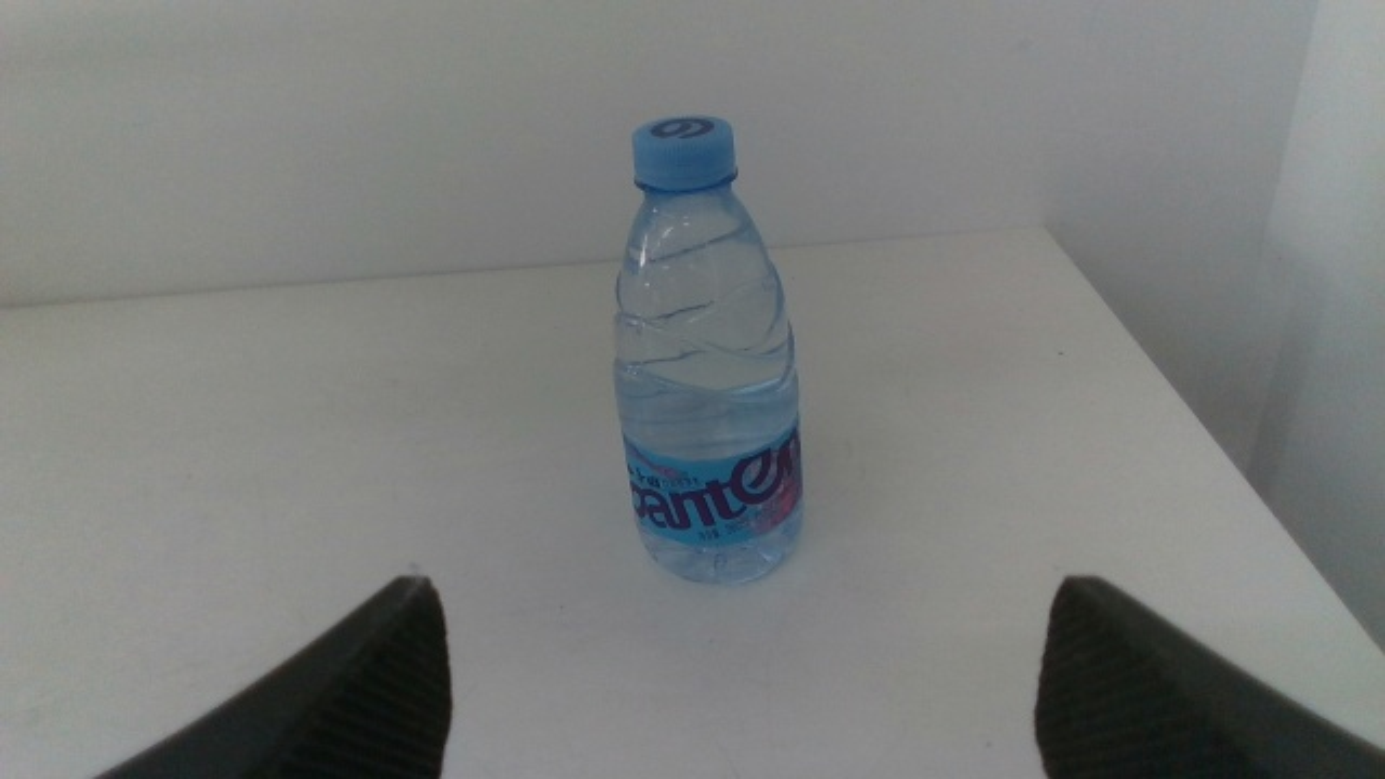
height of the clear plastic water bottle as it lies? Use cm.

16.3

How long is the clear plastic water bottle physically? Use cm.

16.4

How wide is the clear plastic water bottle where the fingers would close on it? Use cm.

6.1

